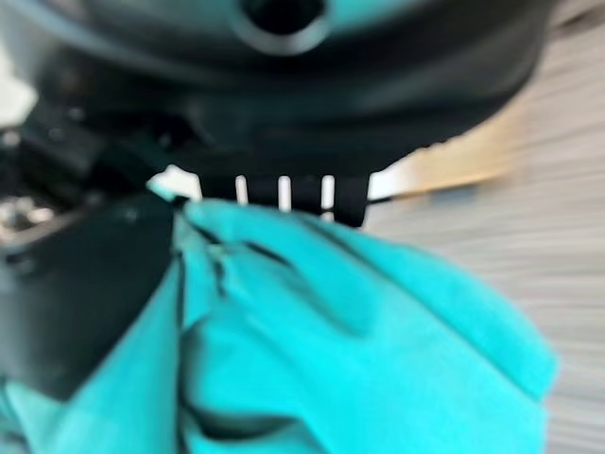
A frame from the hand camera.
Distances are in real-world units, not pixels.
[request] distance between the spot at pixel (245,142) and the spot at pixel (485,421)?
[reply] 4.4 inches
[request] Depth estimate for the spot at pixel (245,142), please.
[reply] 2.9 inches
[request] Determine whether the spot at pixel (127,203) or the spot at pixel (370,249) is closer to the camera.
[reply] The spot at pixel (127,203)
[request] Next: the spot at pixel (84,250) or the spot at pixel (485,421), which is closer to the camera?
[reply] The spot at pixel (84,250)
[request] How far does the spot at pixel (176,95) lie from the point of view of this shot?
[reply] 2.4 inches
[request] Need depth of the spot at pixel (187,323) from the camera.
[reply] 3.7 inches
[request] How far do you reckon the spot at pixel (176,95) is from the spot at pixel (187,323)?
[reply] 2.7 inches
